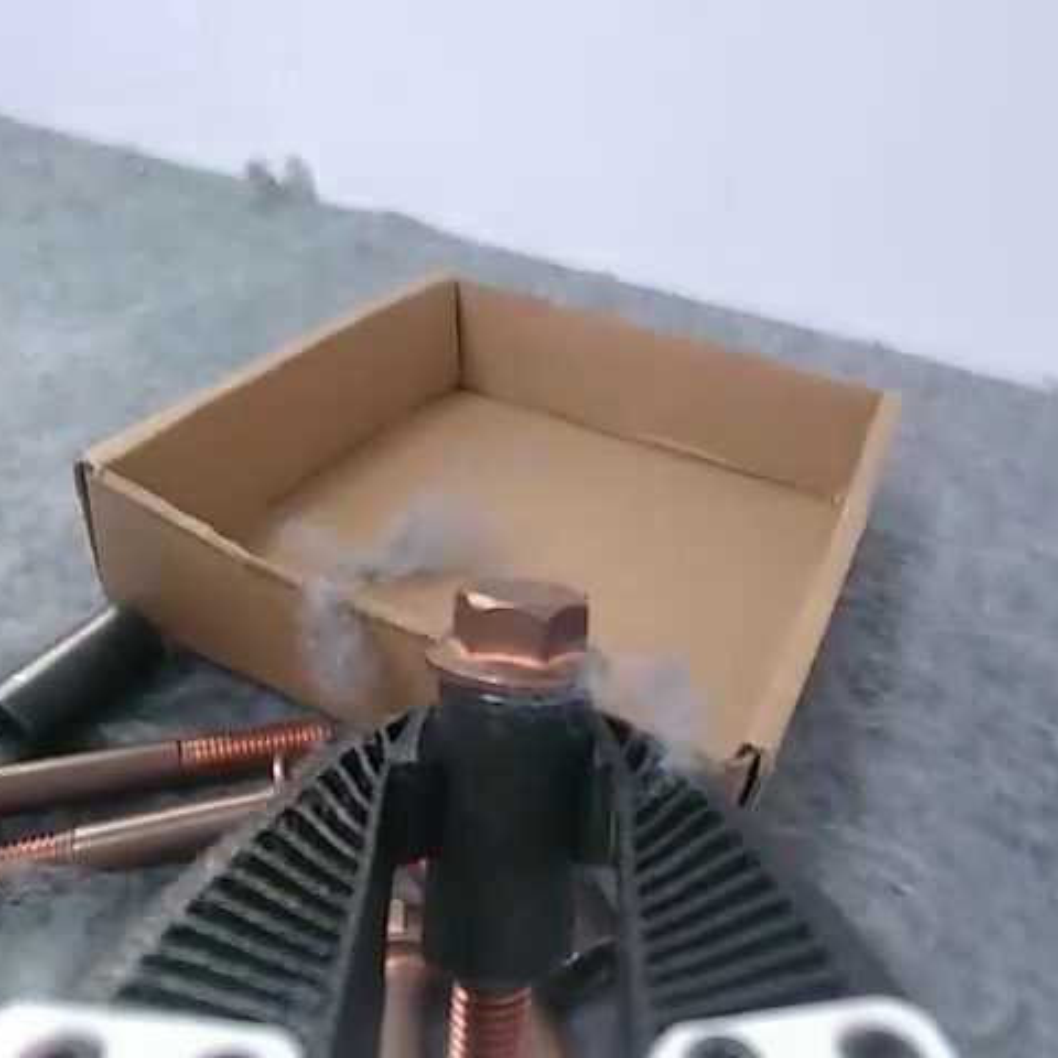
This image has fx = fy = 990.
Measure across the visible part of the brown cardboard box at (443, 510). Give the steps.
Physical span ≈ 15.5 cm
Opposite edges: (130, 430), (830, 610)
Span in pixels = √((830 − 130)² + (610 − 430)²) = 723 px
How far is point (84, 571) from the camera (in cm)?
25.2
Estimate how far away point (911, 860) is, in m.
0.200
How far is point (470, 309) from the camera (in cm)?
31.6
